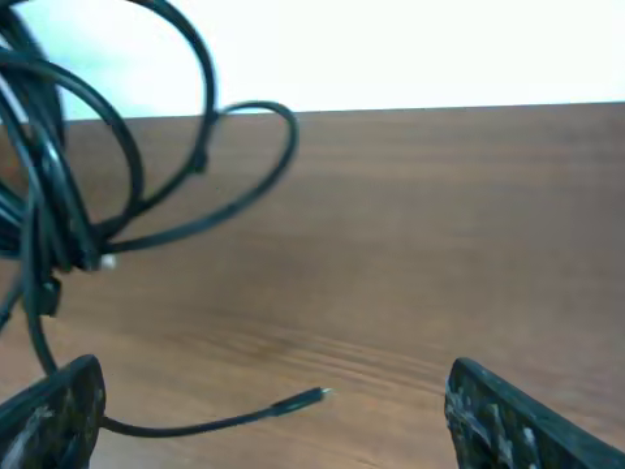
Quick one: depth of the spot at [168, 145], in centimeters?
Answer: about 72.8 cm
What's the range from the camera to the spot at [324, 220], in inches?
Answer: about 21.6 in
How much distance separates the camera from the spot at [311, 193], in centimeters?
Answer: about 58.3 cm
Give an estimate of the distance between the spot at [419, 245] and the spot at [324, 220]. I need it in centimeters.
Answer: about 12.3 cm
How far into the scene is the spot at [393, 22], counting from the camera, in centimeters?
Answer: about 55.4 cm
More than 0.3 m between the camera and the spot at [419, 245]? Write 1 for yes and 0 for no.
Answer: 1
